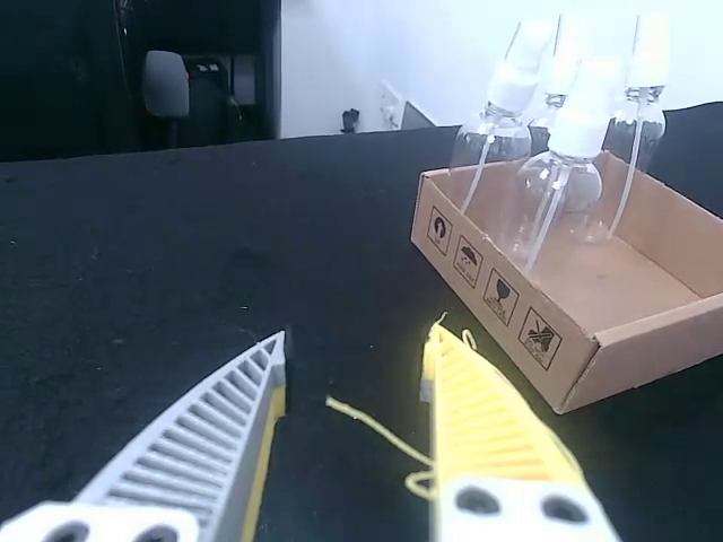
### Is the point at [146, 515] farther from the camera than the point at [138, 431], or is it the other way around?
the point at [138, 431]

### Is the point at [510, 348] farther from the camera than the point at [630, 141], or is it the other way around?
the point at [630, 141]

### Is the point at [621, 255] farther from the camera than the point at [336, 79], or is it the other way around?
the point at [336, 79]

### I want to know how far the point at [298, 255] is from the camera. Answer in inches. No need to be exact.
13 in

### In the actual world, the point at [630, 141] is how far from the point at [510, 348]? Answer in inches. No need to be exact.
6 in

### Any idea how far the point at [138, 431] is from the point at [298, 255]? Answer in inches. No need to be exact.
6 in

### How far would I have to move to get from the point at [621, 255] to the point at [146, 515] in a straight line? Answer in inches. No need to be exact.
14 in

